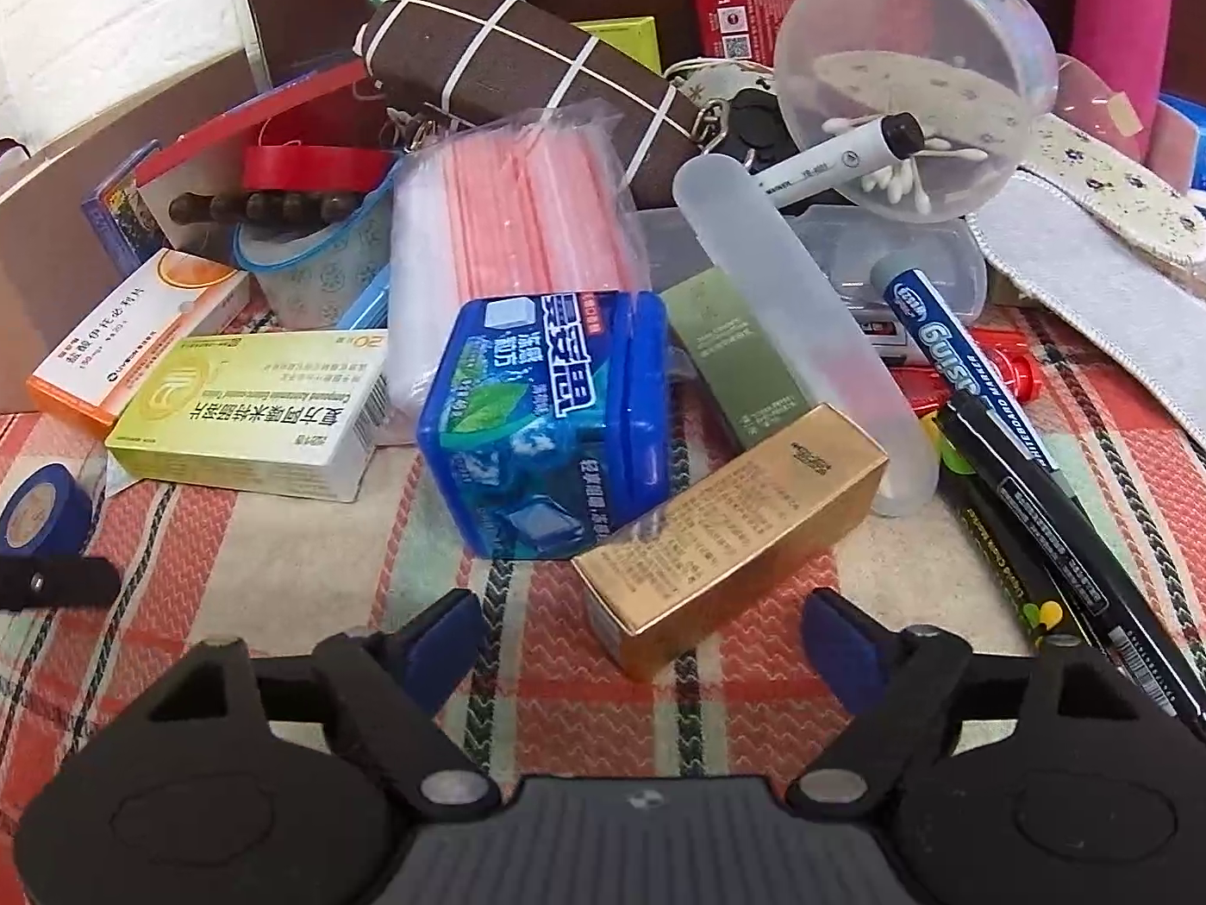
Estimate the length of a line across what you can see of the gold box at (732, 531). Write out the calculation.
Actual size ≈ 3.3 cm
Edge pixels: (700, 480), (769, 589)
Size in the image = sqrt((769 - 700)^2 + (589 - 480)^2) = 129 px
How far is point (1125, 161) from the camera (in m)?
0.218
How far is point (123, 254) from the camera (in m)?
0.257
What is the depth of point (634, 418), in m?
0.139
